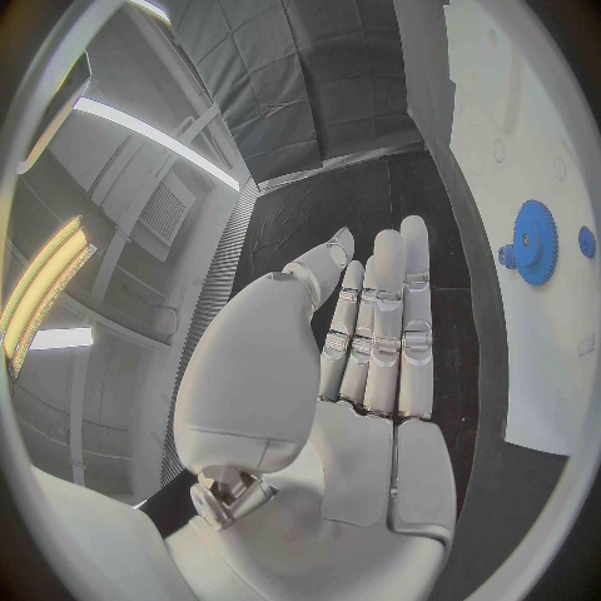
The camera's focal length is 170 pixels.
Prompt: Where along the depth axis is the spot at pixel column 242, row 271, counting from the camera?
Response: 132 cm

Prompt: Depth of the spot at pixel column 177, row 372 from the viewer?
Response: 139 cm

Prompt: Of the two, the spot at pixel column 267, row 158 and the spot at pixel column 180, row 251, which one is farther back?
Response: the spot at pixel column 180, row 251

